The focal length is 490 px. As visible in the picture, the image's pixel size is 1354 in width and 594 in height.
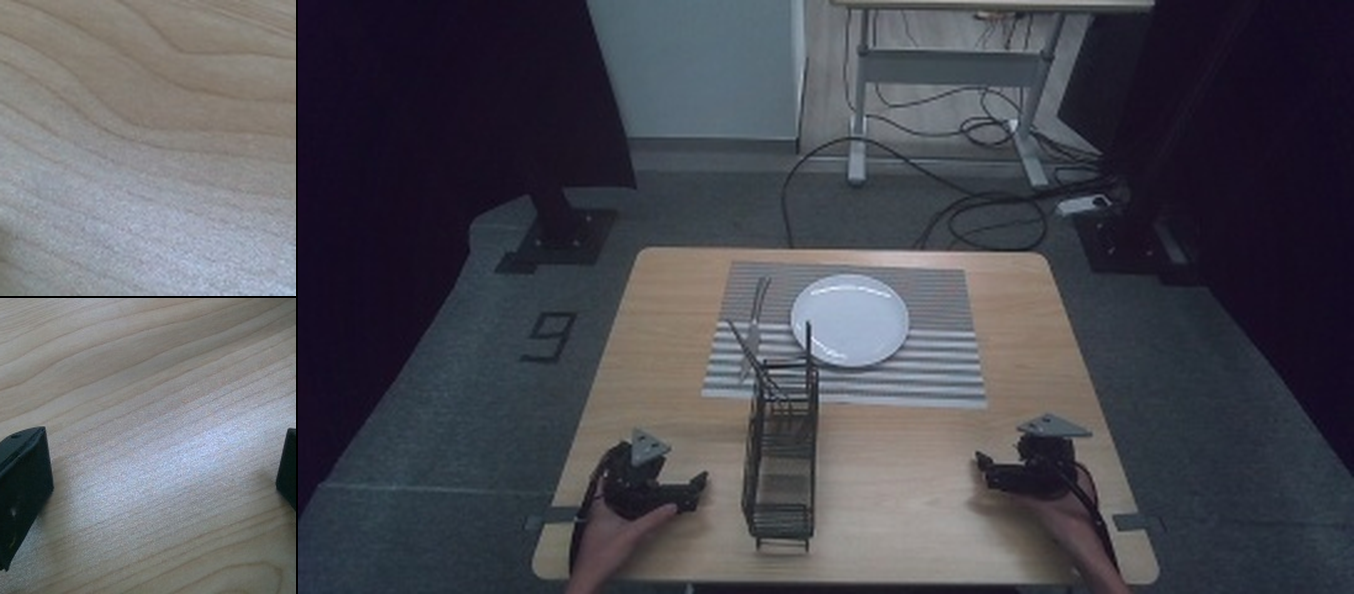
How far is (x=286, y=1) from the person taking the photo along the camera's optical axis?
5.31 inches

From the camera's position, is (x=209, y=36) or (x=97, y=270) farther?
(x=209, y=36)

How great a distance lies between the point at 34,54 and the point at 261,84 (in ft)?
0.19

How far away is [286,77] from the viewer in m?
0.12

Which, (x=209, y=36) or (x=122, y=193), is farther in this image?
(x=209, y=36)

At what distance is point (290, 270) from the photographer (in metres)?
0.10

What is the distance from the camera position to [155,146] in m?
0.11

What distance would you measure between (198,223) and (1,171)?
46 millimetres

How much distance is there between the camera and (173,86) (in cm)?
12.1

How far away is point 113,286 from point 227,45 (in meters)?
0.07

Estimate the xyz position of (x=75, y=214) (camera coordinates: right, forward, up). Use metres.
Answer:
(-0.016, 0.106, -0.014)

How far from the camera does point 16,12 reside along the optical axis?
0.13 metres

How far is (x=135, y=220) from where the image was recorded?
0.345 feet

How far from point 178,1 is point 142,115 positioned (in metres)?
0.04

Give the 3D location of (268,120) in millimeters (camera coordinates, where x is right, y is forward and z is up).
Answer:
(29, 117, 7)

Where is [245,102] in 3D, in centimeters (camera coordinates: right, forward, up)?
(2.4, 12.0, 1.1)

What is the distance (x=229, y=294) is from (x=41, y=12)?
8.7 centimetres

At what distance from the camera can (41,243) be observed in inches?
4.04

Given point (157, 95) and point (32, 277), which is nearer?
point (32, 277)

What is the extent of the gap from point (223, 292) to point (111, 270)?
23 millimetres

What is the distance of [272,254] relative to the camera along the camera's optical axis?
4.02 inches
